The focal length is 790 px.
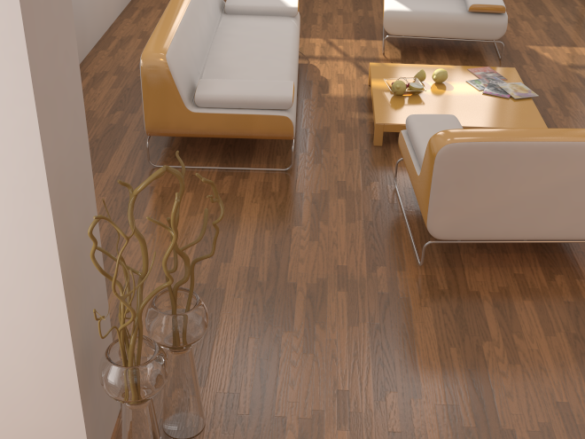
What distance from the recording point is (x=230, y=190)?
4183 mm

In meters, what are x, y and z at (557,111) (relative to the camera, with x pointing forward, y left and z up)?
(5.16, -1.74, 0.71)

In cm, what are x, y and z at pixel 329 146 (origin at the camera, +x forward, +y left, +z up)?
(465, -22, 43)

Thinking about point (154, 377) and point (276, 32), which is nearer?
point (154, 377)

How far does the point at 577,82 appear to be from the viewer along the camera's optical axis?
5587mm

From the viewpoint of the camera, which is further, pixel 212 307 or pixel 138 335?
pixel 212 307

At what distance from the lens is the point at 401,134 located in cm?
402

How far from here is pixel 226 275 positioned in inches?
139

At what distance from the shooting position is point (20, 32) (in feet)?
5.73

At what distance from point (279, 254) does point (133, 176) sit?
1097 millimetres

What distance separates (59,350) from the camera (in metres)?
2.24

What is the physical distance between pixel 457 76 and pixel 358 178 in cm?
139

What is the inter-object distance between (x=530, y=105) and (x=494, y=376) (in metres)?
2.36

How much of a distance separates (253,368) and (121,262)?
3.30 feet

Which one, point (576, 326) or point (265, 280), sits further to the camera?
point (265, 280)

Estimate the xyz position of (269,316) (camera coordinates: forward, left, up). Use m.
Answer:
(3.29, 0.09, -0.40)

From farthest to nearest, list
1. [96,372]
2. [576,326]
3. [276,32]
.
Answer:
[276,32], [576,326], [96,372]

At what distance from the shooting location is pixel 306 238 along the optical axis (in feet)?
12.5

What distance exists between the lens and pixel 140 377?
7.32 feet

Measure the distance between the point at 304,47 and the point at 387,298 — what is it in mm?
3206

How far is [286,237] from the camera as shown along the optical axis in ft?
12.5

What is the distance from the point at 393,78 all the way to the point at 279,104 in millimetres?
1163

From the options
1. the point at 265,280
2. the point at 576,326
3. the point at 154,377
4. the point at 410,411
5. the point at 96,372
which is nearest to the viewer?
the point at 154,377
